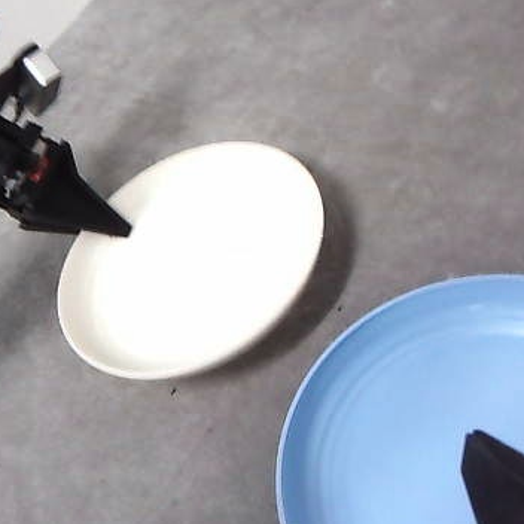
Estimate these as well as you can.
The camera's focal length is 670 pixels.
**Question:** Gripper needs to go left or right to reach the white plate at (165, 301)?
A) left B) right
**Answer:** A

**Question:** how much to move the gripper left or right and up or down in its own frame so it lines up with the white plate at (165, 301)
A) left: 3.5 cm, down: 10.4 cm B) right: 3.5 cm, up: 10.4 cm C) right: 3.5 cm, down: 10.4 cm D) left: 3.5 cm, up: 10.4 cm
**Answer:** A

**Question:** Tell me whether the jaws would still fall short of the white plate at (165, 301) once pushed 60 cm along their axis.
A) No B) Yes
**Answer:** A

